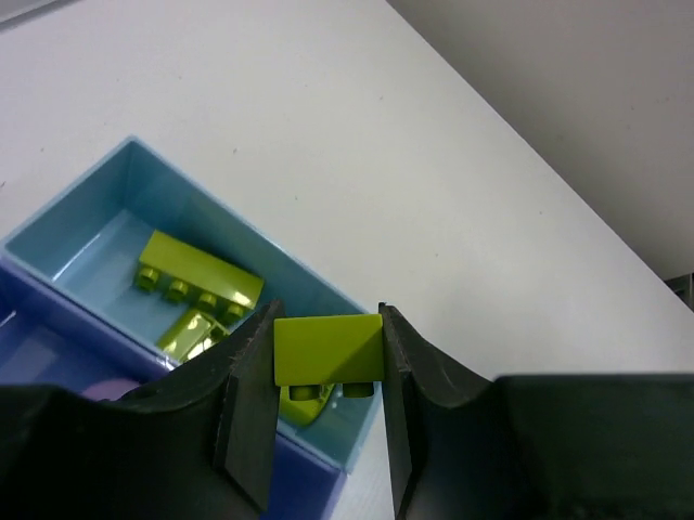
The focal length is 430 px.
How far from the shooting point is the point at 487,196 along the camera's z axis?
42.1 cm

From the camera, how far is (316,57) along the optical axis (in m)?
0.373

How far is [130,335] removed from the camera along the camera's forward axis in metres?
0.163

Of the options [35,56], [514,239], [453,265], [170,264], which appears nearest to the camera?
[170,264]

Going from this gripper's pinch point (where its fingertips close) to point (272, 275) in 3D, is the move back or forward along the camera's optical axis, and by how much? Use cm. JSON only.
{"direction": "forward", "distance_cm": 8.2}

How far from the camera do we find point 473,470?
0.157ft

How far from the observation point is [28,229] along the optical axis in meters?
0.160

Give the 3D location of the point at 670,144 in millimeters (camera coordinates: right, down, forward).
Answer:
(364, -132, 479)

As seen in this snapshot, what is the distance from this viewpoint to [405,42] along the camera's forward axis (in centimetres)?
44.7

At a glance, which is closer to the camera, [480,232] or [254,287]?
[254,287]

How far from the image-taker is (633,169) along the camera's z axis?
1.694 feet

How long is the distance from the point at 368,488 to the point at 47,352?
19.3cm

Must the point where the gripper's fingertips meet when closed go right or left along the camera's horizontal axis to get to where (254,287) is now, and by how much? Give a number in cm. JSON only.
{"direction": "left", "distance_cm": 4.6}

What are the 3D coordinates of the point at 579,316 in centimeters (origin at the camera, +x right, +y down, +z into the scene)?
(23.1, 5.7, 42.6)

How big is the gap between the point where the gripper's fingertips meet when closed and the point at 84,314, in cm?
9.4

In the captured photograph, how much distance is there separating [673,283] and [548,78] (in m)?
0.352

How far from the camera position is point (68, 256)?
8.48 inches

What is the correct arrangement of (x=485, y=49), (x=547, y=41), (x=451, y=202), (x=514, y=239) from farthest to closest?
(x=485, y=49) → (x=547, y=41) → (x=514, y=239) → (x=451, y=202)

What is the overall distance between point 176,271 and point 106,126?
11.7cm

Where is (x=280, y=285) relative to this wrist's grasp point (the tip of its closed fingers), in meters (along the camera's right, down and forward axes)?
(-0.032, -0.005, 0.085)

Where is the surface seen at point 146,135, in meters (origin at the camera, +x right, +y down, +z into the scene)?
(-0.131, -0.080, 0.271)

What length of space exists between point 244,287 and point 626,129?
0.487 meters

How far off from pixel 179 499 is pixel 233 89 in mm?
309

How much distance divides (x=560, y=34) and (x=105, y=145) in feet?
1.505

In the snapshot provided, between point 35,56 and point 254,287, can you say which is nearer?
point 254,287

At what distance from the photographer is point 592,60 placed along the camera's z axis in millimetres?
457

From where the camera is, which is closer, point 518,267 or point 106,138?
point 106,138
